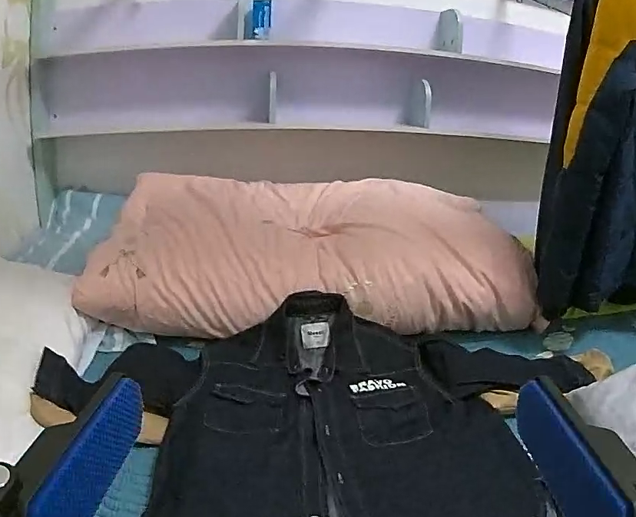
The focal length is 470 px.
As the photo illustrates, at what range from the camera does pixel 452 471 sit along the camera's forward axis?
23.34 inches

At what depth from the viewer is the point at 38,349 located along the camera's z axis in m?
0.719

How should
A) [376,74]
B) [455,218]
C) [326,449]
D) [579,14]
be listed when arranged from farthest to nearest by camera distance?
[376,74], [455,218], [579,14], [326,449]

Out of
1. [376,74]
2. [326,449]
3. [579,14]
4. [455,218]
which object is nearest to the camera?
[326,449]

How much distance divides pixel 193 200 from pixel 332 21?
721mm

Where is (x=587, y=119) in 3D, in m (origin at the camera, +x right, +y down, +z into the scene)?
(0.472, -0.242, 0.705)

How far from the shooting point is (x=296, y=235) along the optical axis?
0.986 meters

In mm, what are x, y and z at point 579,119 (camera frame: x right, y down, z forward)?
(474, -251, 735)

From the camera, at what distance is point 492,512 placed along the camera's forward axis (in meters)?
0.515

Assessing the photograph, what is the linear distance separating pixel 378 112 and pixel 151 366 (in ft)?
3.316

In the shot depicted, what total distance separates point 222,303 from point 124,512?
0.444 metres

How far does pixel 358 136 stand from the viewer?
4.616ft

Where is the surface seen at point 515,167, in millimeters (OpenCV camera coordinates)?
(680, -314, 1508)

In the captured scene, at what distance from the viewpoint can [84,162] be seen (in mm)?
1346

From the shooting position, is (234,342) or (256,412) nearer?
(256,412)

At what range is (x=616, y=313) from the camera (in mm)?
1063

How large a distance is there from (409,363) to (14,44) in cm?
130.8

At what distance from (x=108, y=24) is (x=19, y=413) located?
1139 mm

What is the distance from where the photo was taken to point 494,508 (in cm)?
52.1

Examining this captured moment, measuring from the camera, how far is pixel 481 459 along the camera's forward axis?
1.997ft

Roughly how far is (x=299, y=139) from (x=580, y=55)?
84.8 centimetres

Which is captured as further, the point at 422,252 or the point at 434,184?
the point at 434,184

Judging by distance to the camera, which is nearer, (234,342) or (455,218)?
(234,342)
